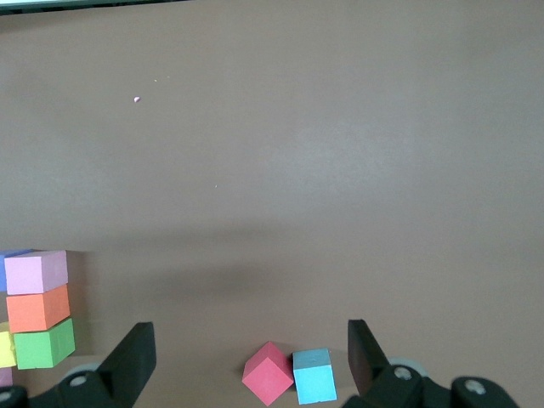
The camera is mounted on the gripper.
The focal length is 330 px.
### The red block at x=269, y=374 is how far from the camera? Answer in meters. Leave out the unit.
0.520

### Answer this for the image: the spot at pixel x=9, y=284 closer to the camera than the spot at pixel x=134, y=350? Yes or no?
no

### Camera-to-light blue block at x=314, y=376 range? Answer in meters. Leave out the unit.
0.521

### Tell me how far it is between the spot at pixel x=134, y=350 and the light blue block at x=314, y=376. Answer in meters. Leave out the unit.
0.466

### What's the as-the-crow-flies distance from the spot at pixel x=501, y=63 to the red block at x=269, y=374? Answer in meters. Leave out the unit.
0.630

### distance from camera to the spot at pixel x=99, y=40? Answer in meters. Leave out the unit.
0.558

### How far does the camera sit from the spot at pixel x=501, y=251? Answer in meters. Leave out the unit.
0.550

### Find the distance between the spot at pixel x=162, y=69 and the camera. Answer in meters. Leave out the unit.
0.556

